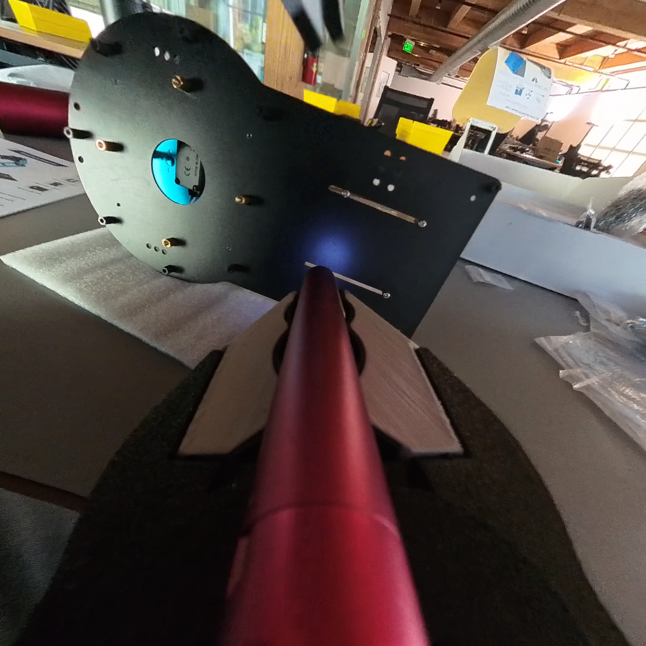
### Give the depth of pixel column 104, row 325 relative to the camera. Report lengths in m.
~0.18 m

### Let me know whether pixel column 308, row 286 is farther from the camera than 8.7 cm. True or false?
True

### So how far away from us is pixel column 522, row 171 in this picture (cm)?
~78 cm

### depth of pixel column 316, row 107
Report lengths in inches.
~6 in

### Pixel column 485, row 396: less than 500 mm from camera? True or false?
True

